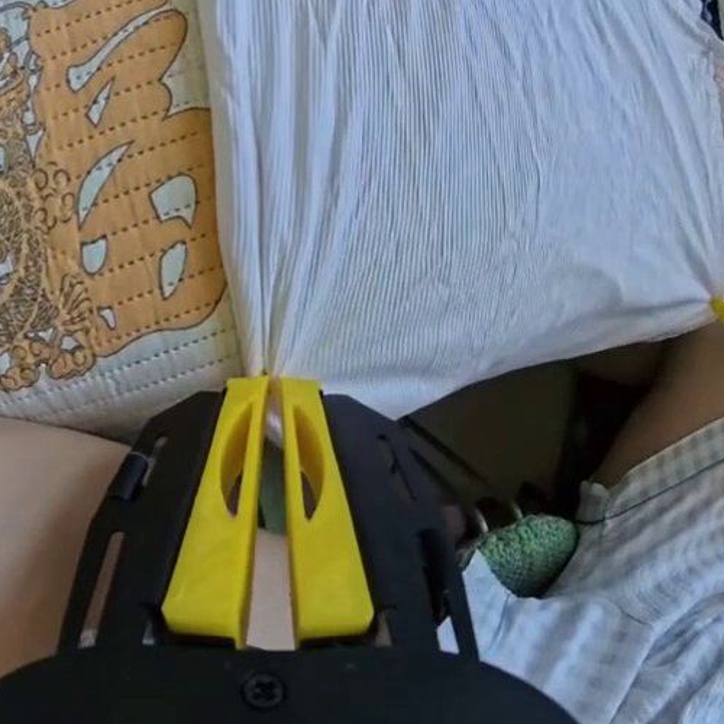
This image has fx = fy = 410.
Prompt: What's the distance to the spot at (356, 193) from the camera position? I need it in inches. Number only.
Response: 7.2

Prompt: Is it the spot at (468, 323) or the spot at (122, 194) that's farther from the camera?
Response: spot at (468, 323)

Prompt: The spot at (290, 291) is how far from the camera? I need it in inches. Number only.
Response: 7.0

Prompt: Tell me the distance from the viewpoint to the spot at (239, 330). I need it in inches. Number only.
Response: 6.9

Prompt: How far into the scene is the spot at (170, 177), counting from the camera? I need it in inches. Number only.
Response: 5.9

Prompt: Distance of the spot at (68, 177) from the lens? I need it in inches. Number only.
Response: 5.2

